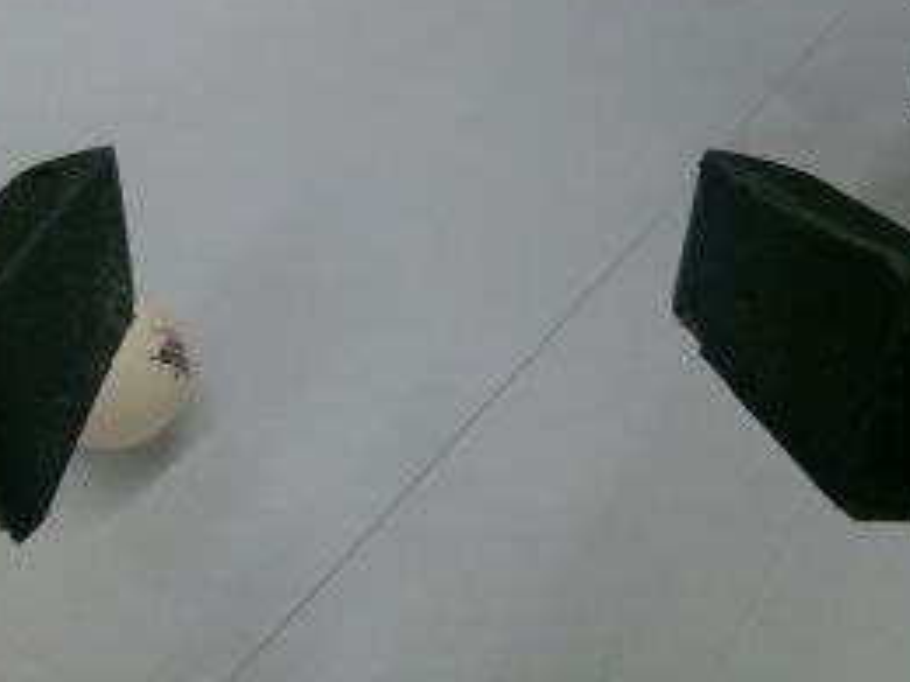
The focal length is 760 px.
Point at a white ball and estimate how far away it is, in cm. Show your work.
Location: (148, 379)
Edge pixels: (120, 446), (174, 324)
Size in the image = √((174 − 120)² + (446 − 324)²) = 133 px
Physical size ≈ 3.3 cm
Distance from the camera = focal length × physical size ÷ size in the image = 760 × 3.3 ÷ 133 = 18.9 cm
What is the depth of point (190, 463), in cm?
20.8
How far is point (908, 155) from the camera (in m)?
0.344
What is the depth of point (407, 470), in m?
0.219
